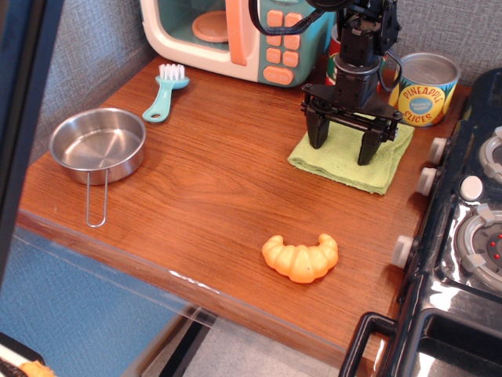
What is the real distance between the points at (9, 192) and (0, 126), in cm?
2.4
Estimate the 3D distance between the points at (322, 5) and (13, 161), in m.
0.242
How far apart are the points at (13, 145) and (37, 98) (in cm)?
1.7
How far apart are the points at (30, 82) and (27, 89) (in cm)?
0.3
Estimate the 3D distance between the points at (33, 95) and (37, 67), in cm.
0.9
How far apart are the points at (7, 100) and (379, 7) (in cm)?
30.6
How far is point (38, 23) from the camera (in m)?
0.149
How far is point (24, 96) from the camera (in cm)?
15.4
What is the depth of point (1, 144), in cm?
15.3
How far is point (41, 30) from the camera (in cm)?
15.0
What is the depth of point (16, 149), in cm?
15.8
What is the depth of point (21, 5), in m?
0.142
